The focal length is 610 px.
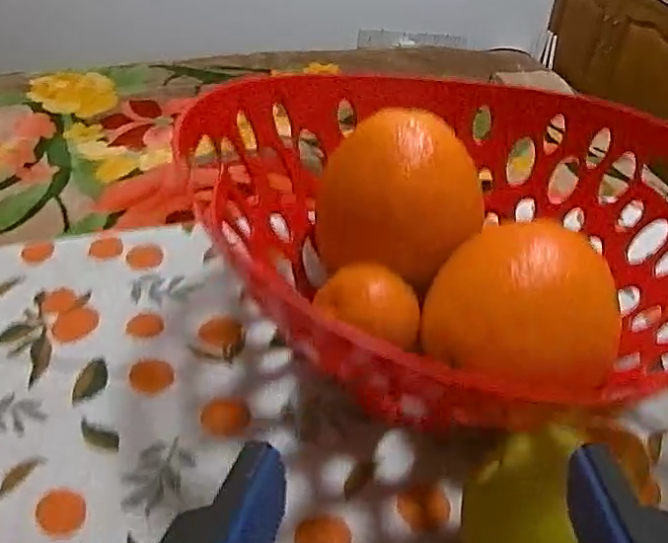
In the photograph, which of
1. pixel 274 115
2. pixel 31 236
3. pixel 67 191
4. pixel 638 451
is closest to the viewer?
pixel 638 451

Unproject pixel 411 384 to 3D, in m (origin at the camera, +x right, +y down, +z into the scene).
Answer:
(0.021, 0.031, 0.162)

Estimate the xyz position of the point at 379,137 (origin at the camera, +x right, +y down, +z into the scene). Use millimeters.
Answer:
(19, -59, 263)

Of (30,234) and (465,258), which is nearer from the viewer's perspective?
(465,258)

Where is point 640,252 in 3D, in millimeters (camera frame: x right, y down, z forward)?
(206, -15, 372)

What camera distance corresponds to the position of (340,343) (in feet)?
0.517

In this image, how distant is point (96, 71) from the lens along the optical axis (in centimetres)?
124.3

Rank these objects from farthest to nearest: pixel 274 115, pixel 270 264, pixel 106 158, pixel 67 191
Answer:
pixel 106 158, pixel 67 191, pixel 274 115, pixel 270 264

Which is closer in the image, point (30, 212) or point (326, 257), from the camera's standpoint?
point (326, 257)

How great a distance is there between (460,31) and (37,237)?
1.881 meters

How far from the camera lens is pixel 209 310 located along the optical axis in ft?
0.969

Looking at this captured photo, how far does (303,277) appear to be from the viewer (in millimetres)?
292

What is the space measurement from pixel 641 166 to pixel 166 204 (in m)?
0.709

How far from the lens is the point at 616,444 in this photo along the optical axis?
8.06 inches

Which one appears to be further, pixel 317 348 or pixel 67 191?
pixel 67 191

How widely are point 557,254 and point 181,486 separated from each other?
169 millimetres

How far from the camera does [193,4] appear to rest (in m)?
1.899

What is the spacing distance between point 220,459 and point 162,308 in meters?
0.094

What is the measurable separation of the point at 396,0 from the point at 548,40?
2.151 feet

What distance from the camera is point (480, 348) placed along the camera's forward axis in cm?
21.1

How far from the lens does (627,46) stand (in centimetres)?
175.8

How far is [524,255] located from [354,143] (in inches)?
3.71

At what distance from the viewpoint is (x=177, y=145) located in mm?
201
